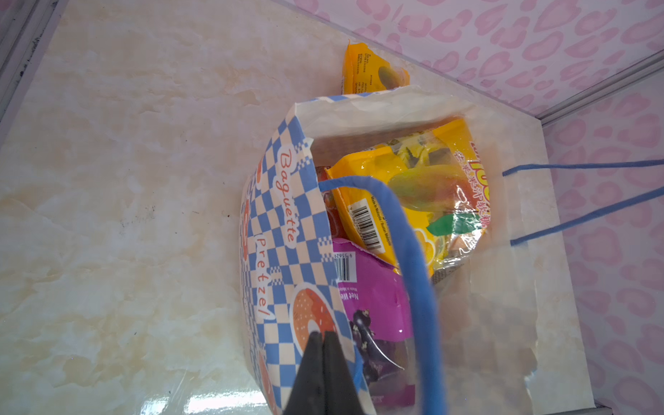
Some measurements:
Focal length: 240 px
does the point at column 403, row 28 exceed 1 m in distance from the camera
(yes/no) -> no
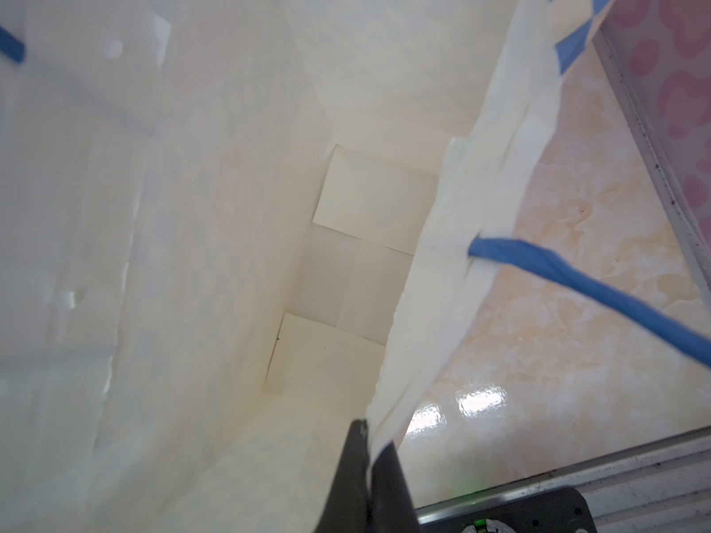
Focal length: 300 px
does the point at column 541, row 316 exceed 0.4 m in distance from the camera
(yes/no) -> no
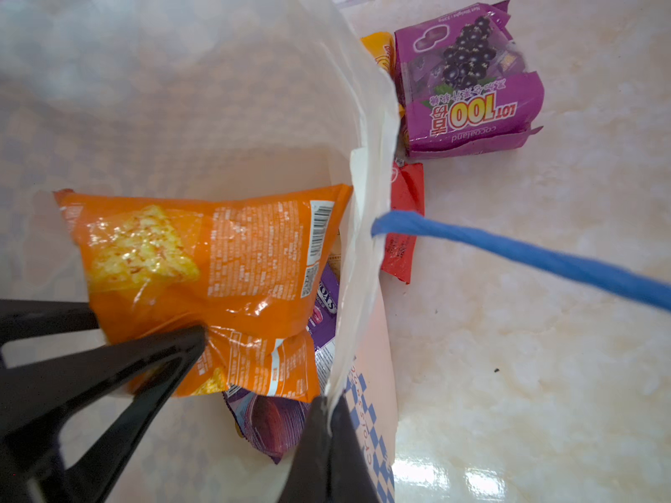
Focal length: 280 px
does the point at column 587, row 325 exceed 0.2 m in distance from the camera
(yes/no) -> yes
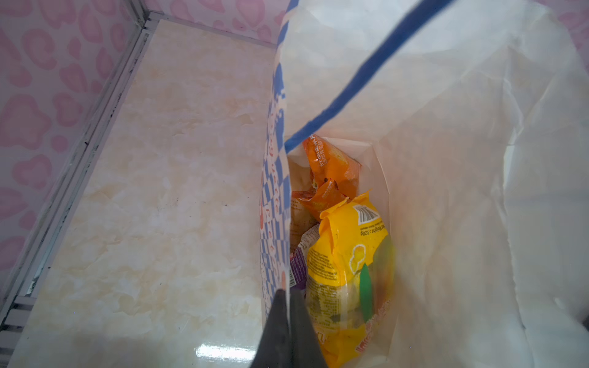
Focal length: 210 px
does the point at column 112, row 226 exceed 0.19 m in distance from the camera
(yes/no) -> yes
